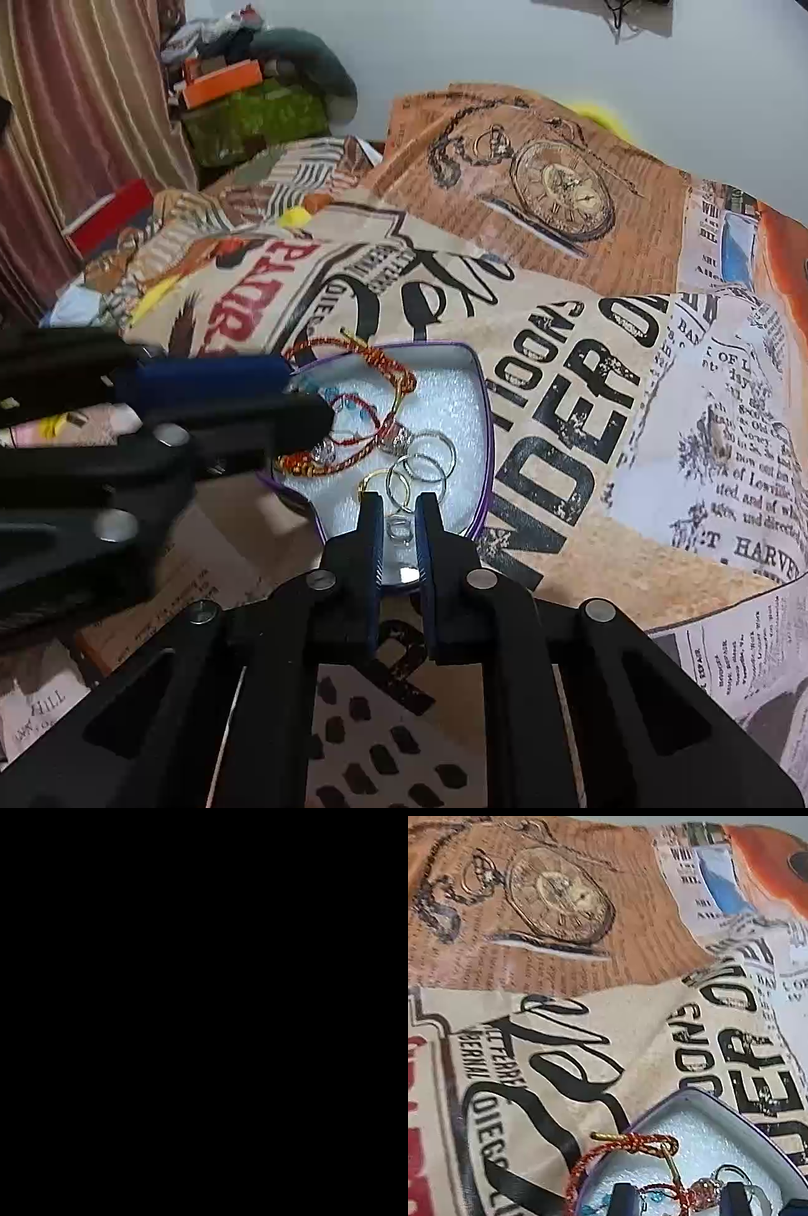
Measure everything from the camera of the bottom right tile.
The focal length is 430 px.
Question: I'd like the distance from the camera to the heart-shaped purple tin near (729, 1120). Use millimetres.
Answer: Looks like 175 millimetres.

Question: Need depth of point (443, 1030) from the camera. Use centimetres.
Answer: About 33.6 centimetres.

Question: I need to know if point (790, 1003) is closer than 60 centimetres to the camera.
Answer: yes

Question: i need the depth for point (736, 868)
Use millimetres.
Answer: The camera is 612 millimetres from point (736, 868).

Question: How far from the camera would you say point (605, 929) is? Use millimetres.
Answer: The camera is 459 millimetres from point (605, 929).

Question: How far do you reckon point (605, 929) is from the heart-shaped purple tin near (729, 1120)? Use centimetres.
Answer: Looks like 32.1 centimetres.

